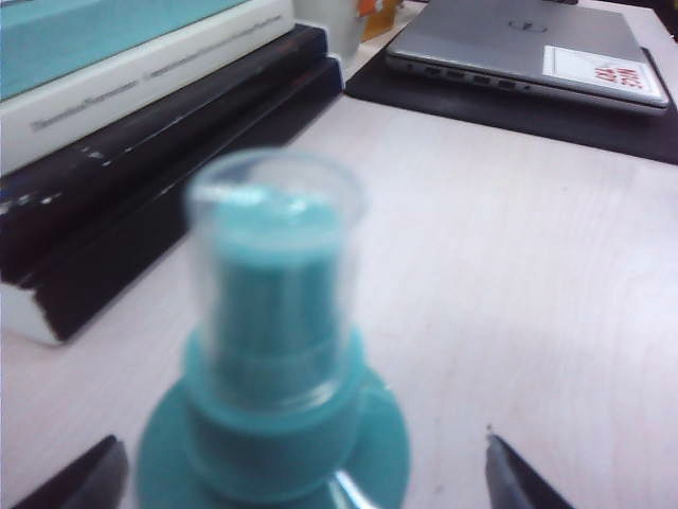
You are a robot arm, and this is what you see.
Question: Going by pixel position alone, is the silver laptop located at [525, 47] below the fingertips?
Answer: No.

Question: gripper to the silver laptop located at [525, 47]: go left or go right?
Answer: The silver laptop located at [525, 47]? right.

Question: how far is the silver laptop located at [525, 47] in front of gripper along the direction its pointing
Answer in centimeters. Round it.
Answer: It's 41 cm.

